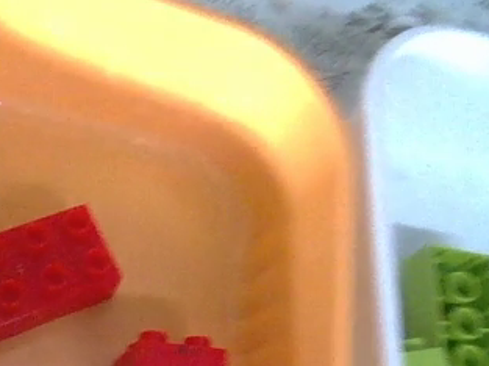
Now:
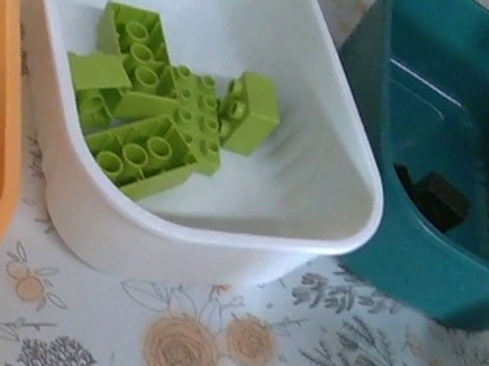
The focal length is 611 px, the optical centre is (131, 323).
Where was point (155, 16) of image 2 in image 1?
[487, 259]
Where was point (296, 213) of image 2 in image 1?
out of view
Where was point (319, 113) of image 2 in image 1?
out of view
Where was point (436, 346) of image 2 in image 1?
out of view
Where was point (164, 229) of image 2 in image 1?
out of view
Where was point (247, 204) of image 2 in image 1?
out of view
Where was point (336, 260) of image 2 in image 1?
out of view
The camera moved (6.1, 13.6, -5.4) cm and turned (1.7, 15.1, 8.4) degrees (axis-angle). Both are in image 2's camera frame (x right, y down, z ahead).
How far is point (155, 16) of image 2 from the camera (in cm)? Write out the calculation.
Match in image 1: (487, 259)
Lens distortion: small
Corrected for the turn = (487, 259) rotated by (-1.7, -15.1, -8.4) degrees = (286, 248)
Parallax in y = 248 - 16 = 232 px
Pixels from centre = 248 - 323 = -75 px
Depth = (focal length * move down - pixels from centre * move ahead) / parallax = (611 * 13.6 - (-75) * (-5.4)) / 232 = (8309.6 - 405) / 232 = 7904.6 / 232 = 34.1 cm
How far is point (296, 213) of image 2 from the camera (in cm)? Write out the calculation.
Match in image 1: out of view, so can't triangulate
Depth by eye ~ 33.5 cm
